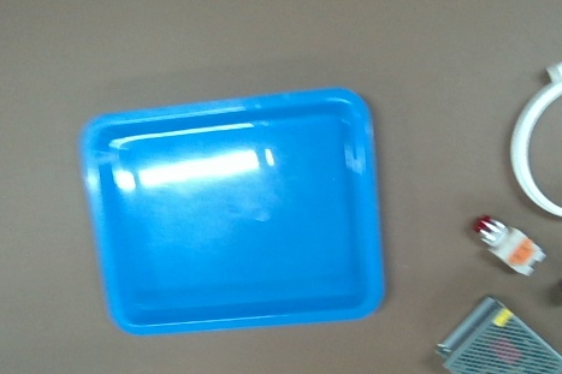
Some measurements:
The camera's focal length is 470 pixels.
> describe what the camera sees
An empty blue tray sits on a brown surface, with a white ring-shaped part, a small red-tipped component and a perforated metal box partly in view along the right side.
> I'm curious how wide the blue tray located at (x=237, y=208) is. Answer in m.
0.338
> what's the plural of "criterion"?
criteria
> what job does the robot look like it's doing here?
unclear, maybe sorting parts into a container
